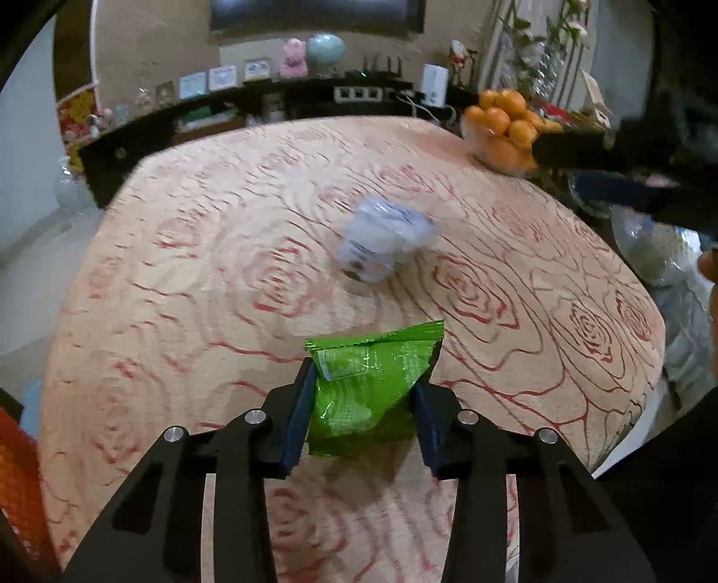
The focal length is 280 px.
the camera and the bench located at [180, 287] more than 40 centimeters apart? (yes/no)

No

Please identify which of the white crumpled plastic wrapper located at [386, 245] and the green snack wrapper located at [373, 386] is nearest the camera.

green snack wrapper

Identify whichever of the spot at pixel [568, 230] and the spot at pixel [480, 303] lies farther from the camera.

spot at pixel [568, 230]

What's the range from the camera to the spot at pixel [127, 312], in centimetres? Number only.

16

what is distance of the spot at pixel [301, 419] to the camera
I need it in centimetres. Number only.

9

